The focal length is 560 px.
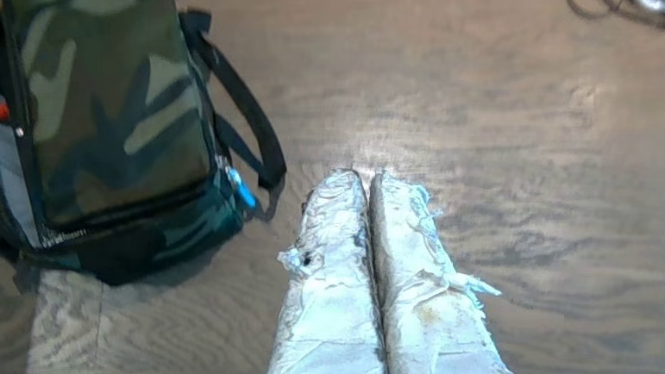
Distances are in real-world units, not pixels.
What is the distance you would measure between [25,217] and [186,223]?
14.8 centimetres

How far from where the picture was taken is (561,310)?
0.64 metres

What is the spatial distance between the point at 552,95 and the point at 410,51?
0.19 metres

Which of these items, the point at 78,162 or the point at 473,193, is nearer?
the point at 78,162

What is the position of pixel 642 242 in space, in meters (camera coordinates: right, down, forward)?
(0.365, 0.067, 0.663)

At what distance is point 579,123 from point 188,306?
0.53 metres

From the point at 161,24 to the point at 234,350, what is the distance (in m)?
0.35

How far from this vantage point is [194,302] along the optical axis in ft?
2.07

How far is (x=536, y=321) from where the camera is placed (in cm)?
63.1

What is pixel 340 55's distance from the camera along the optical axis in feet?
2.42

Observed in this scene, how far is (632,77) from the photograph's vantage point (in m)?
0.73

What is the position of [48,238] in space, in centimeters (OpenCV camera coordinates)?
(-26.4, 4.8, 50.8)

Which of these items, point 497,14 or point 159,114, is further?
point 497,14

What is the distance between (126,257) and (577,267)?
0.50 m

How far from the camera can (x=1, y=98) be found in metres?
0.56

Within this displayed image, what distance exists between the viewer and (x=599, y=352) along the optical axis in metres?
0.62

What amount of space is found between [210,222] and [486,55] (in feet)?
1.37

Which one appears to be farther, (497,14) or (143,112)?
(497,14)

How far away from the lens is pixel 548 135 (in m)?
0.70

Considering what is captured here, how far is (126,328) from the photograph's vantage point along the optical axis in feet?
2.04

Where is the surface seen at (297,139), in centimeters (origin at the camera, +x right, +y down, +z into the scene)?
(-4.5, -5.9, 70.0)
